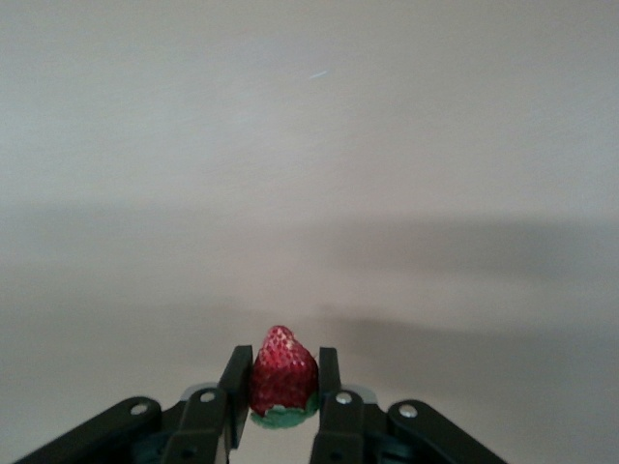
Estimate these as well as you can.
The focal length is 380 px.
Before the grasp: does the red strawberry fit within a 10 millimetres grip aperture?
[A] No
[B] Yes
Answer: A
